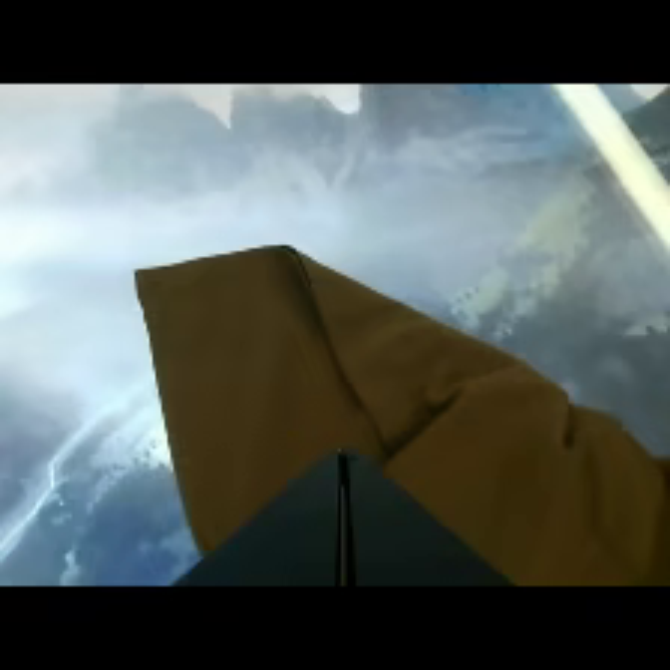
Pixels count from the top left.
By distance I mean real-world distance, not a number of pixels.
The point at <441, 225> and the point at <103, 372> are 27cm apart.
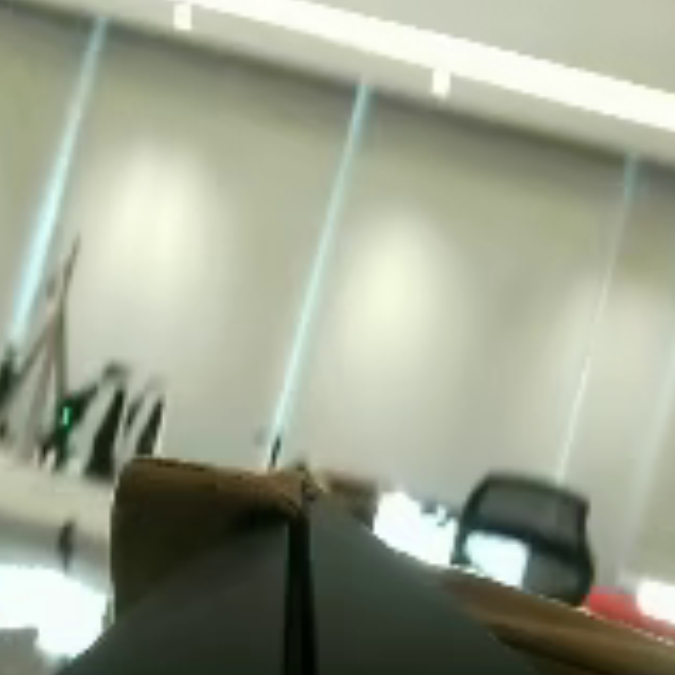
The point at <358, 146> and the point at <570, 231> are 78cm apart.
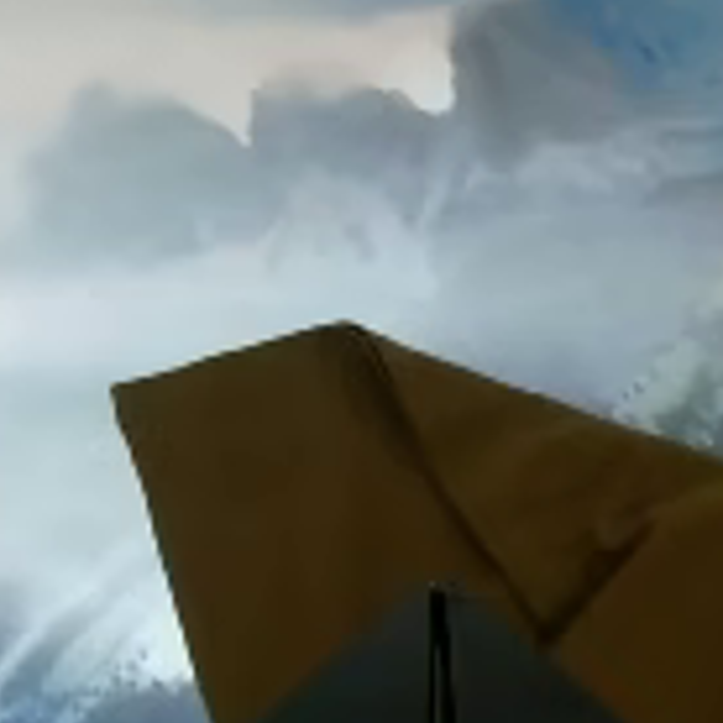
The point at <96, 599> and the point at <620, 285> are 27cm apart.
